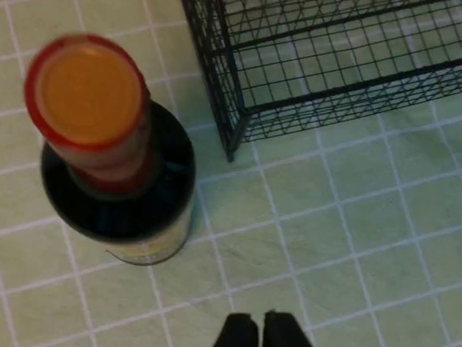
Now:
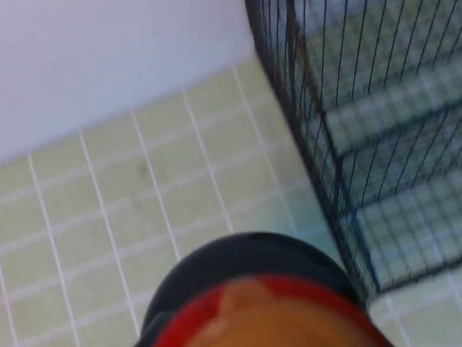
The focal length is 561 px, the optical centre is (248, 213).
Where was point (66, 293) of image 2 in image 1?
out of view
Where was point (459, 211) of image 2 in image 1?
[338, 73]
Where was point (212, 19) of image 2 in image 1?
out of view
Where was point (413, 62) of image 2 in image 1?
out of view
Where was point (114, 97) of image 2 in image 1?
out of view
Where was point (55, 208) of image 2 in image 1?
out of view
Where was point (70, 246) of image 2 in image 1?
out of view
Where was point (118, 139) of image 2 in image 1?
out of view
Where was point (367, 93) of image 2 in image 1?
out of view
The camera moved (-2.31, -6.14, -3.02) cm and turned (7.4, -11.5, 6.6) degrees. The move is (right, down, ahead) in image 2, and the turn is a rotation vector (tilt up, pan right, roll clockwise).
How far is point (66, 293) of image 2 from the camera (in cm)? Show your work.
Same point in image 1: out of view, so can't triangulate
Depth by eye: about 46.3 cm
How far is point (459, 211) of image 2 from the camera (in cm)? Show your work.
Same point in image 1: (338, 73)
Lens distortion: small
Corrected for the turn = (338, 73) rotated by (-7.4, 11.5, -6.6) degrees = (442, 127)
Disparity in y = 127 - 211 = -84 px
Pixels from centre = 127 - 213 = -86 px
Depth = (focal length * move down - pixels from centre * move ahead) / disparity = (561 * (-6.14) - (-86) * (-3.02)) / (-84) = (-3444.54 - 259.72) / (-84) = -3704.26 / (-84) = 44.1 cm
